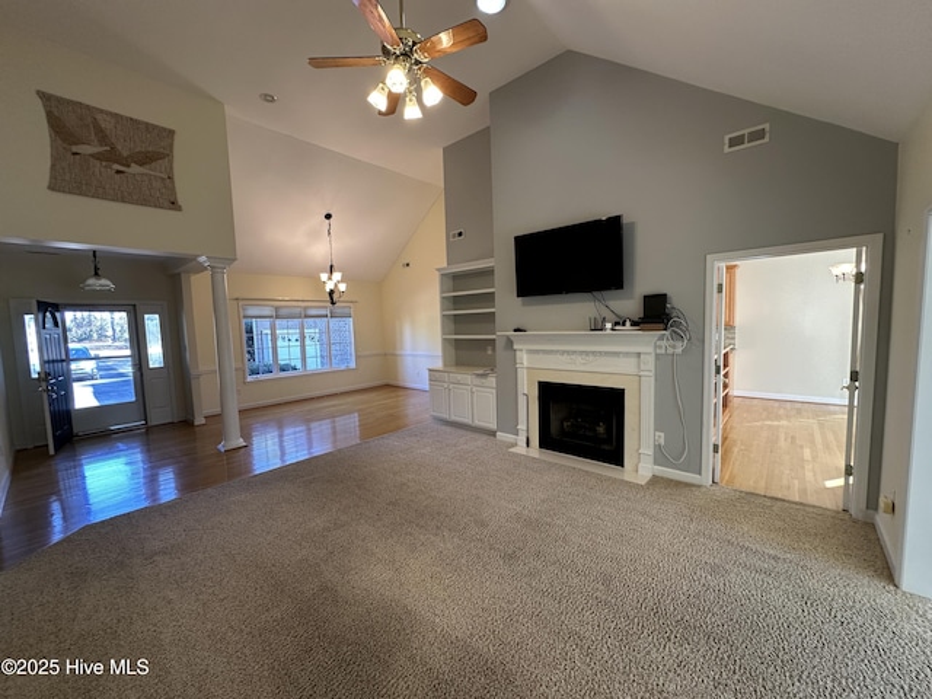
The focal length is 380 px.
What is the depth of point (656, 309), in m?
3.469
